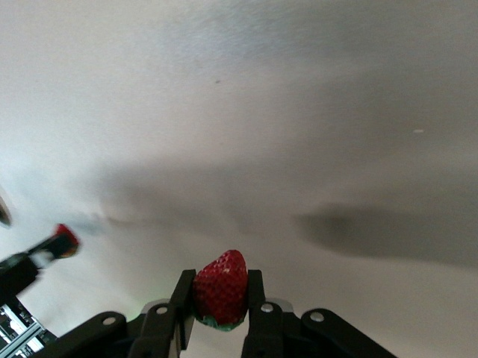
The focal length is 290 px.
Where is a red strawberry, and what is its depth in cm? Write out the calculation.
Location: (219, 285)
Endpoints: (220, 256), (220, 328)
Apparent span = 328 − 256 = 72 px
Physical span ≈ 3.3 cm
Distance = focal length × physical span ÷ apparent span = 290 × 3.3 ÷ 72 = 13.3 cm
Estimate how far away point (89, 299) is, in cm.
54.1
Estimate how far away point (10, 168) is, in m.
0.418
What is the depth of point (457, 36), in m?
0.101
